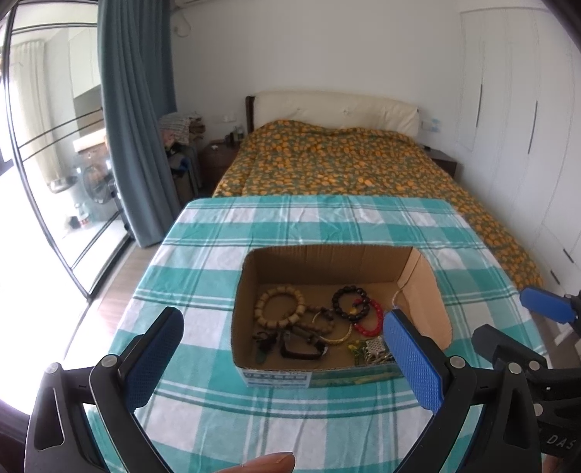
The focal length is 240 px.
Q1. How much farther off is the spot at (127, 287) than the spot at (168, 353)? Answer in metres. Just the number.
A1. 1.27

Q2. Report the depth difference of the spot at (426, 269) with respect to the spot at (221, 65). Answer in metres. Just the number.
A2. -1.49

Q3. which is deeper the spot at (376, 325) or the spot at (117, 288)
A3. spot at (117, 288)

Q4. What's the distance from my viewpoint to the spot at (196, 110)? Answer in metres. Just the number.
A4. 2.11

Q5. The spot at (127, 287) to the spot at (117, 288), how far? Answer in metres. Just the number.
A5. 0.09

